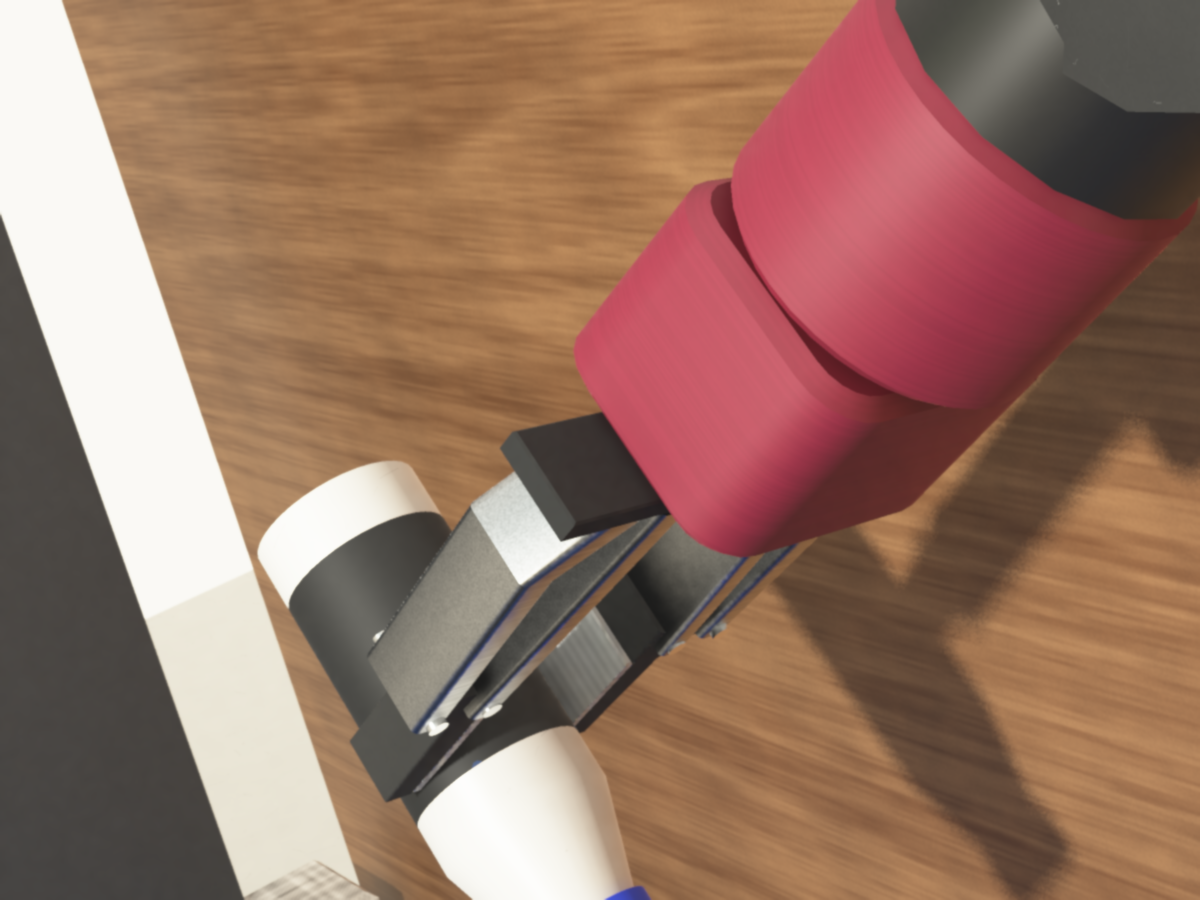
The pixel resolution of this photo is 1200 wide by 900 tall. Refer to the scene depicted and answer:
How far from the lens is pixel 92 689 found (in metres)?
1.062

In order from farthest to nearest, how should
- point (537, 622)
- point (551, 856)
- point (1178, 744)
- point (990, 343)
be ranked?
point (1178, 744), point (551, 856), point (537, 622), point (990, 343)

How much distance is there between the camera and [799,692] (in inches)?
29.19

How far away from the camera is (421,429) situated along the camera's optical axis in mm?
899

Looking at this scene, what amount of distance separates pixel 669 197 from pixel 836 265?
0.299m

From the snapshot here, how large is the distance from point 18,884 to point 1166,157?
80.4 centimetres

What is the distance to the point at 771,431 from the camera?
1.349 feet

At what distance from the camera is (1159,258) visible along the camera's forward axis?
1.748ft

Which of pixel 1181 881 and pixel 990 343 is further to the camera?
pixel 1181 881

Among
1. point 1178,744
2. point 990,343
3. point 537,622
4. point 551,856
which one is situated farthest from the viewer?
point 1178,744

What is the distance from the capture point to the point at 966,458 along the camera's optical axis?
24.48 inches

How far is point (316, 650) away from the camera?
0.540m

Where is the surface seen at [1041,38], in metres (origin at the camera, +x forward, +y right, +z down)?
(0.363, 0.069, -0.064)

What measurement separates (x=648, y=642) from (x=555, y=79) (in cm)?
25.1

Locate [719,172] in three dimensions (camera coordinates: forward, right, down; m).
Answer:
(0.665, 0.034, -0.079)

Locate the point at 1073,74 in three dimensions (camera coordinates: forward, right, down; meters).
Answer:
(0.362, 0.073, -0.058)

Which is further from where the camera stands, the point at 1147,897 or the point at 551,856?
the point at 1147,897

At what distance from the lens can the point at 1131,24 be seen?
0.348 m

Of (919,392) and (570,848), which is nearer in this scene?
(919,392)

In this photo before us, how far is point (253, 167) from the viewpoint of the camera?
0.934 m

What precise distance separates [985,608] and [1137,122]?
0.958 ft

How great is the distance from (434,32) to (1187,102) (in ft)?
1.498
